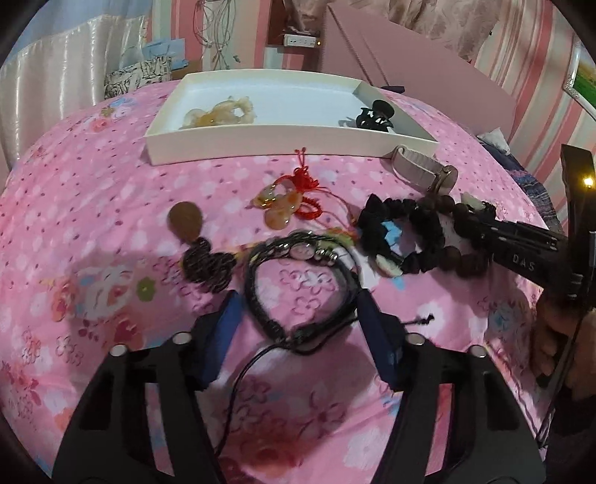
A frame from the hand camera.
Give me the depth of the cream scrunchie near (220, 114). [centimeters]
Approx. 20.1 cm
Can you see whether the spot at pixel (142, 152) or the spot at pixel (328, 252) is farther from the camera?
The spot at pixel (142, 152)
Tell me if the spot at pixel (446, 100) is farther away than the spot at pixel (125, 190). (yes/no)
Yes
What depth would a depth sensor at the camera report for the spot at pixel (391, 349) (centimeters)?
Approx. 6.7 cm
